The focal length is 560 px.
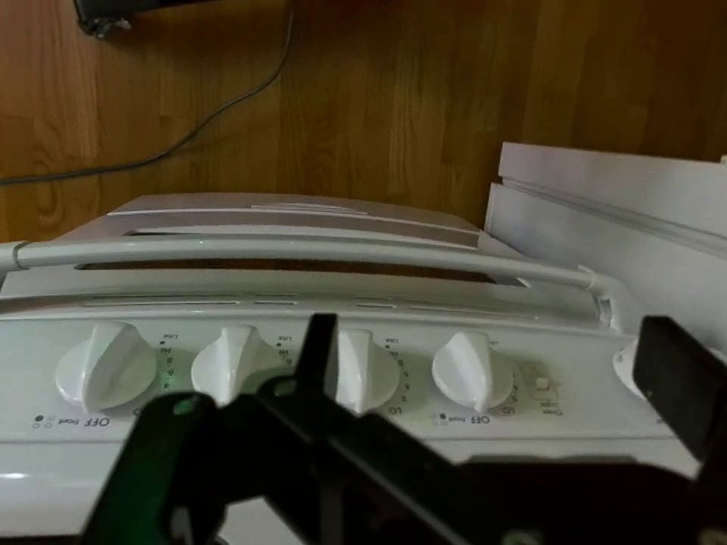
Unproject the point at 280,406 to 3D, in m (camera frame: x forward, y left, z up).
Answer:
(0.110, 0.016, -0.026)

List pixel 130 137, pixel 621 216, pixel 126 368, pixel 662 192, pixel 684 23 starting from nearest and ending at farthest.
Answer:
pixel 126 368 < pixel 662 192 < pixel 621 216 < pixel 130 137 < pixel 684 23

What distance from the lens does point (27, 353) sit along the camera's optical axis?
0.329m

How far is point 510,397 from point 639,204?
435 mm

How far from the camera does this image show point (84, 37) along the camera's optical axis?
1.060 meters

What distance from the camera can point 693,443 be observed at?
12.8 cm

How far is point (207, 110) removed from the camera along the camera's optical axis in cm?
111.5

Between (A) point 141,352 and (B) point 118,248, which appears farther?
(B) point 118,248

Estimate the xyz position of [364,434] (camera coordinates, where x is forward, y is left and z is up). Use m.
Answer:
(0.093, 0.000, -0.027)

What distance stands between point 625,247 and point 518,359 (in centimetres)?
40.1

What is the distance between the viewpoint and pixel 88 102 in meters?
1.089

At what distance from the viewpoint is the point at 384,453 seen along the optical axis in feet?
0.291

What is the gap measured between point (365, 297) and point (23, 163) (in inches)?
37.76

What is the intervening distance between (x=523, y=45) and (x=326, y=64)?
1.365 feet

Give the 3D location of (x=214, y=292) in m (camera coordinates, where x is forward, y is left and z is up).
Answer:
(0.448, 0.119, -0.016)

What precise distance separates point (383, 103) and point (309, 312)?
845 mm

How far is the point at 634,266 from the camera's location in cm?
67.0

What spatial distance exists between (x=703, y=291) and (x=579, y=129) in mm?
757

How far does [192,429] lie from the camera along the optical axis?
10.1 centimetres

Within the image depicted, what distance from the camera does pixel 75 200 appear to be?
1.133 metres

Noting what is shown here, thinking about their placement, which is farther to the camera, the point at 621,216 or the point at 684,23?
the point at 684,23

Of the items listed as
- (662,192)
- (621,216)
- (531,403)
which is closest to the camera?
(531,403)

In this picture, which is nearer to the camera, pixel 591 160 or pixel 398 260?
pixel 398 260
